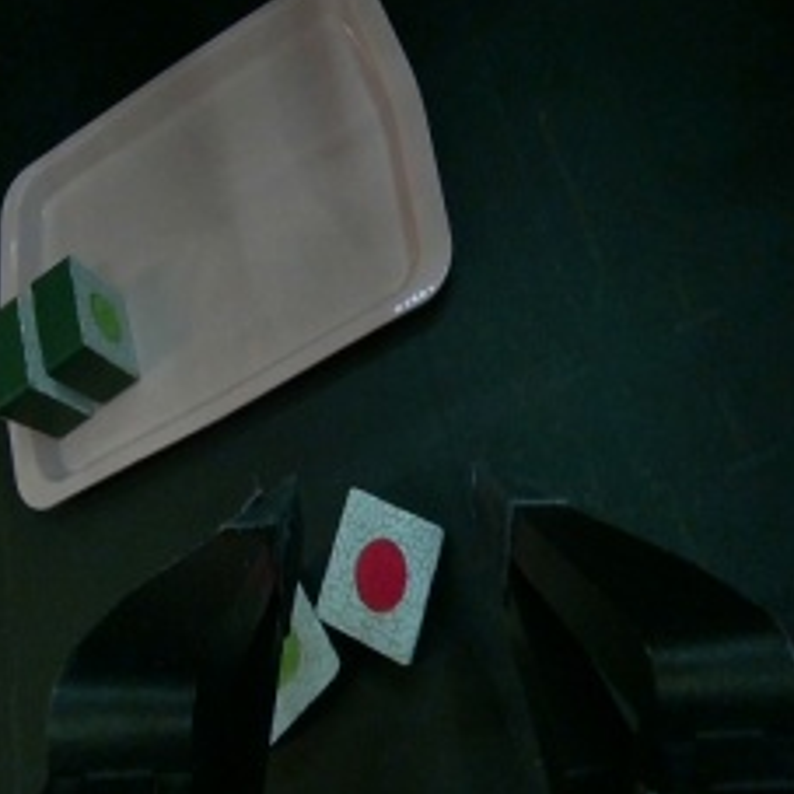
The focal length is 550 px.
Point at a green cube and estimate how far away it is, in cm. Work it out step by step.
Location: (82, 323)
Endpoints: (44, 338), (126, 322)
Apparent size = √((126 − 44)² + (338 − 322)²) = 84 px
Actual size ≈ 3.6 cm
Depth = focal length × actual size ÷ apparent size = 550 × 3.6 ÷ 84 = 23.6 cm
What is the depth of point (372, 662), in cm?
20.1
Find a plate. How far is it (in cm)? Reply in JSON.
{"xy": [267, 201], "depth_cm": 25.8}
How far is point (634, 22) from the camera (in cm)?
22.4
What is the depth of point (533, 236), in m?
0.217
